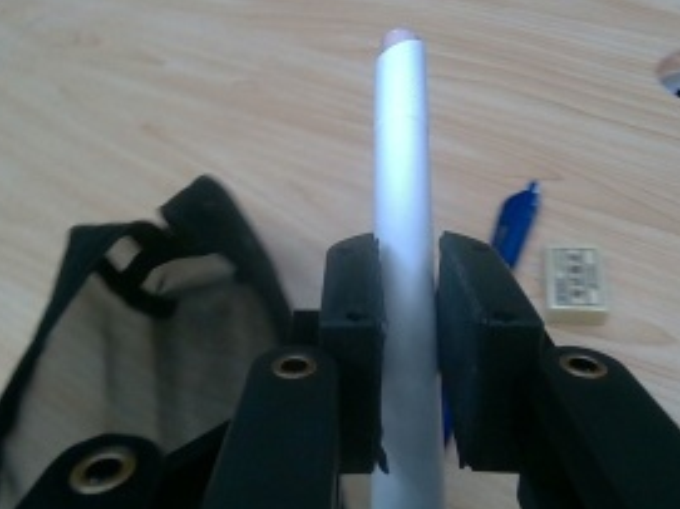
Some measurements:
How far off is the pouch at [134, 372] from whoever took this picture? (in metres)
0.240 m
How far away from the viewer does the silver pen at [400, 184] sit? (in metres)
0.111 m
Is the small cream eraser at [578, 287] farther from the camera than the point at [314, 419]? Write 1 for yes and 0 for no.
1
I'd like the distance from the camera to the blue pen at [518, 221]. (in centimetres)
24.2 cm
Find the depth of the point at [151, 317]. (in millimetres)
255 mm
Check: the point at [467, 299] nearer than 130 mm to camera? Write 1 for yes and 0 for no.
1
